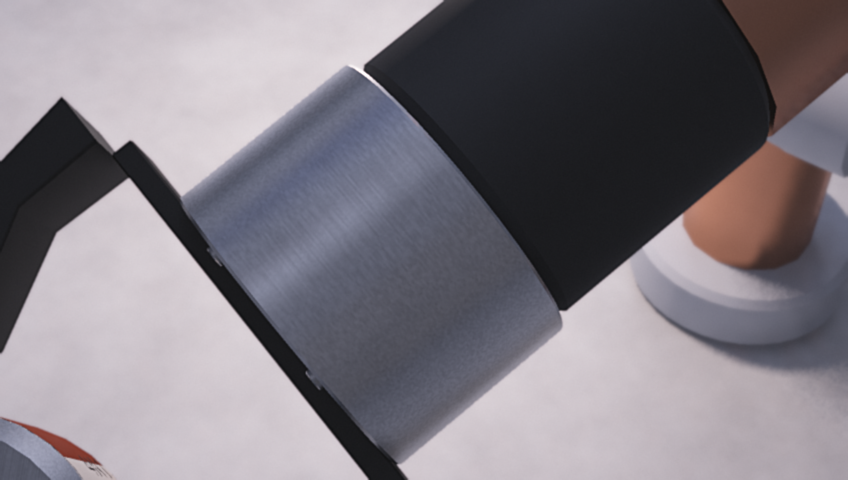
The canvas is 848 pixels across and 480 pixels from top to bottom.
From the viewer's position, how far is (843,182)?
799 mm

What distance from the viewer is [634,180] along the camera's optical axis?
0.890ft

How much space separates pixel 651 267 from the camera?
0.710 metres

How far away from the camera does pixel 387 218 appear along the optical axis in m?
0.259

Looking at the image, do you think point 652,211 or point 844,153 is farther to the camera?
point 844,153

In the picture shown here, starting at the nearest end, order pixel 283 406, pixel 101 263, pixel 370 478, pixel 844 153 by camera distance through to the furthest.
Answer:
pixel 370 478 → pixel 844 153 → pixel 283 406 → pixel 101 263

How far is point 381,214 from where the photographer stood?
0.849 ft

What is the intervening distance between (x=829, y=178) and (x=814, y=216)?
23 millimetres

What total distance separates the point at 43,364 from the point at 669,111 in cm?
50.1

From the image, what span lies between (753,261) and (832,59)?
422 mm

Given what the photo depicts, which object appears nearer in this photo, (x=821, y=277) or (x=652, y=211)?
(x=652, y=211)

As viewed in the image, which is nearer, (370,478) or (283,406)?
(370,478)

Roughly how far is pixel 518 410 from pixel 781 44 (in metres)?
0.423

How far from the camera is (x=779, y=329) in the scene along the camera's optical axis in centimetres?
69.6

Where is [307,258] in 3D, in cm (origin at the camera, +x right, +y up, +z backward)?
(-2.3, -0.4, -25.8)

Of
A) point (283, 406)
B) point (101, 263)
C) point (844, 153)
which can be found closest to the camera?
point (844, 153)

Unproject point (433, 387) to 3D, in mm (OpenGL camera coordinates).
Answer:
(2, -30, -269)

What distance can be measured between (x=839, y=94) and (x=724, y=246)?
0.131 metres

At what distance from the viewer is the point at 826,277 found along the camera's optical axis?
69.6 centimetres

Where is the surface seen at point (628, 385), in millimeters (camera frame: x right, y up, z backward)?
(107, -76, -688)

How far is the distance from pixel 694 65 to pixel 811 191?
42.1 centimetres

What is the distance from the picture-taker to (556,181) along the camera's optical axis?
0.265 meters

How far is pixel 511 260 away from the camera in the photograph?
0.264m
